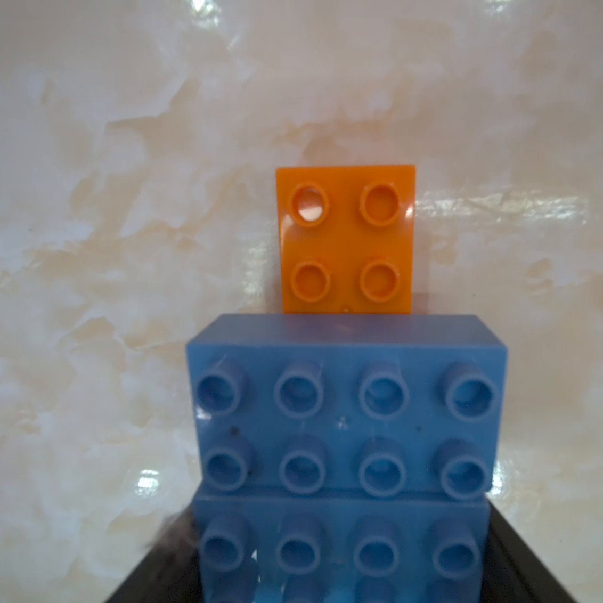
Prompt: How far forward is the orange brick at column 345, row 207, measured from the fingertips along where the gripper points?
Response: 0.022 m.

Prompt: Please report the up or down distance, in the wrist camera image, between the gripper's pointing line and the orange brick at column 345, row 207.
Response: Up: 0.072 m.

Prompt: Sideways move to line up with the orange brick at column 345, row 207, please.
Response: Right: 0.003 m.

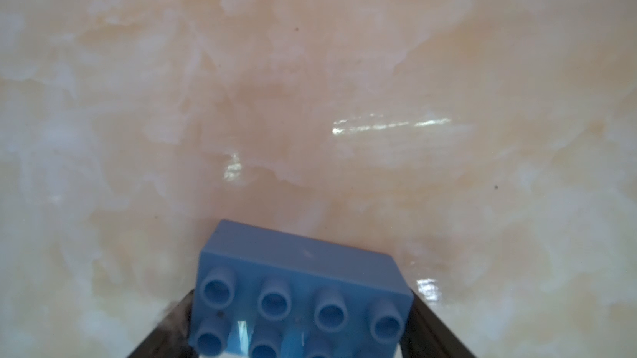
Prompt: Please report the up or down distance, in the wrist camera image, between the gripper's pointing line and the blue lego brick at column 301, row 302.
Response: Up: 0.021 m.

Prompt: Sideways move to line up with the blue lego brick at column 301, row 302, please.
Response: Right: 0.002 m.

